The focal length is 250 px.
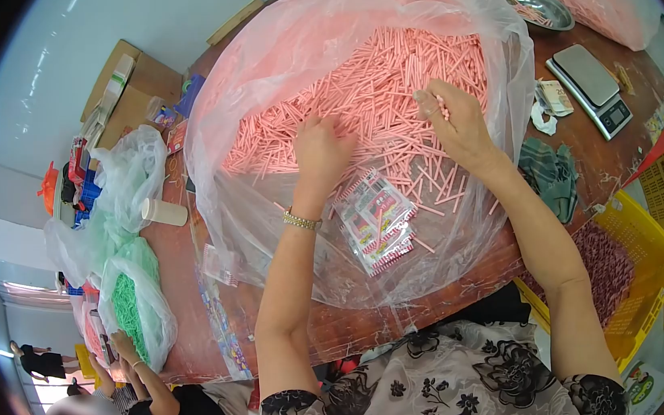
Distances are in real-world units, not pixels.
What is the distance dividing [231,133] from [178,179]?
426mm

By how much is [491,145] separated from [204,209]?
1.464ft

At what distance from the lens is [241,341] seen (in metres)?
0.46

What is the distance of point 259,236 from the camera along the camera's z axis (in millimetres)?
461

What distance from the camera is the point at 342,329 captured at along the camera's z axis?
1.234 ft

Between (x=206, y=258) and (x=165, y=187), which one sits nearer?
(x=206, y=258)

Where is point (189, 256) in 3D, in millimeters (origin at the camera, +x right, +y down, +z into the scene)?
(-386, 128, 579)

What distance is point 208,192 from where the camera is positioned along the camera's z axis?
1.257ft

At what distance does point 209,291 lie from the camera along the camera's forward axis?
521 millimetres

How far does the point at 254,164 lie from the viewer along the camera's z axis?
504 millimetres

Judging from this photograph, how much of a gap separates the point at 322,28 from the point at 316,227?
30.5 centimetres

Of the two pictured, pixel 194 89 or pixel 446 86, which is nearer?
pixel 446 86

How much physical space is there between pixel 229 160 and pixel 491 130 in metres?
0.52

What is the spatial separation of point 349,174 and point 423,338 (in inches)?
11.57

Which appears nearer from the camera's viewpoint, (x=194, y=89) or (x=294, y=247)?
(x=294, y=247)

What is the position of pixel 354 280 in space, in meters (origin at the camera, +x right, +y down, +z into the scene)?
(0.036, 0.117, 0.381)

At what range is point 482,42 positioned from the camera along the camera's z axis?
10.13 inches

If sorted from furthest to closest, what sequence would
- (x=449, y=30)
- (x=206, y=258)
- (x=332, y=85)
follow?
1. (x=206, y=258)
2. (x=332, y=85)
3. (x=449, y=30)

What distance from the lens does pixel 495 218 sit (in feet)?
1.00

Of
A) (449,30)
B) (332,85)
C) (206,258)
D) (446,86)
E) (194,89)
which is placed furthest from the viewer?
(194,89)

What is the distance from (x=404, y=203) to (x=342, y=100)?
21.9 centimetres

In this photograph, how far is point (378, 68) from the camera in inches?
14.95

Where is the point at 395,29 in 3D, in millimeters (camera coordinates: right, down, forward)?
(106, -319, 346)
